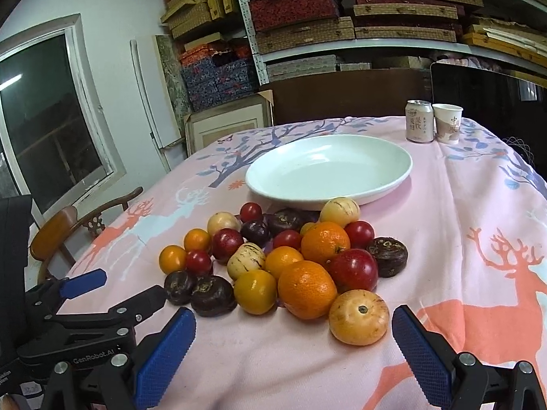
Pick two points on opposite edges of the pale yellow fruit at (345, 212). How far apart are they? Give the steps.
Actual span ≈ 3.8 cm
Edge pixels: (323, 206), (359, 216)
Apparent span = √((359 − 323)² + (216 − 206)²) = 37 px
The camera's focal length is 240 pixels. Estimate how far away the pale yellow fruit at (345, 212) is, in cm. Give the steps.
Depth = focal length × actual span ÷ apparent span = 240 × 3.8 ÷ 37 = 24.6 cm
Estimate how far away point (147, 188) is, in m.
1.290
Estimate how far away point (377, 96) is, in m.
1.034
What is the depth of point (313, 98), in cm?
114.1
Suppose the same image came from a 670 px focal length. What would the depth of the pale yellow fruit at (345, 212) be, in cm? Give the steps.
Depth = focal length × actual span ÷ apparent span = 670 × 3.8 ÷ 37 = 68.8 cm
